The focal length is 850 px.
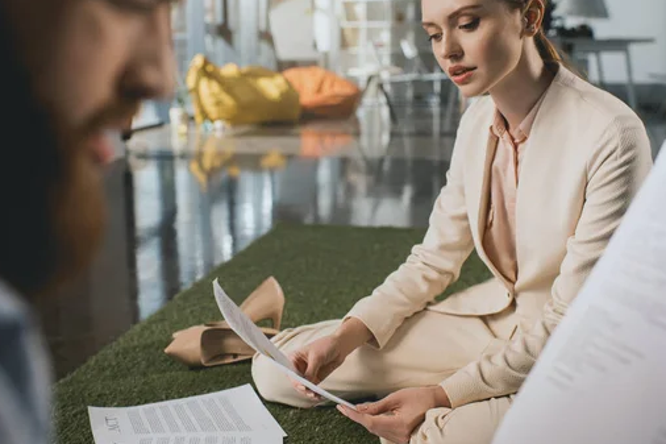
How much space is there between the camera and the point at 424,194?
3.78 metres

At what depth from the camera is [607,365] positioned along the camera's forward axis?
21.2 inches

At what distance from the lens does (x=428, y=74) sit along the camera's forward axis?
850cm

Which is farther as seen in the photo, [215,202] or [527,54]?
[215,202]

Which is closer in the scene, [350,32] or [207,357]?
[207,357]

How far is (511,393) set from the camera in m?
1.18

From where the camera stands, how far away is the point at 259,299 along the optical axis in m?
1.82

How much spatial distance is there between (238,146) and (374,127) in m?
1.77

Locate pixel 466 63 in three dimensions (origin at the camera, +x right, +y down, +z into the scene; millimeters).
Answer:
(183, -217, 1167)

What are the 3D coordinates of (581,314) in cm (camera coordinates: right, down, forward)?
(16, 6, 56)

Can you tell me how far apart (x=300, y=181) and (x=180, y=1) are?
12.5 ft

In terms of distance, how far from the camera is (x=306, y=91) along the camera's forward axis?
7.78 m

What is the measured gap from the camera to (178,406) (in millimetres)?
1454

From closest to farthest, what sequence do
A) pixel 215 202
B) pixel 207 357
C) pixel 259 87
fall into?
pixel 207 357 → pixel 215 202 → pixel 259 87

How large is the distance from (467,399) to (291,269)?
54.7 inches

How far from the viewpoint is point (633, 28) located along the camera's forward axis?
29.4 ft

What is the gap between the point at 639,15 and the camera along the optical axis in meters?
8.92

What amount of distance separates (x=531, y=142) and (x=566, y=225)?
0.13m

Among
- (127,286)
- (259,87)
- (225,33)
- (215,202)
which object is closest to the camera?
(127,286)

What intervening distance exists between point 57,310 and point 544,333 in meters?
1.46

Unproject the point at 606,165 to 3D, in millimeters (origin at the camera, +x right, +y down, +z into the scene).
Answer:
(358, -74, 1120)

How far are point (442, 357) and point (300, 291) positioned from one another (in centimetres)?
90

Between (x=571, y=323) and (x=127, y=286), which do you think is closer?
(x=571, y=323)
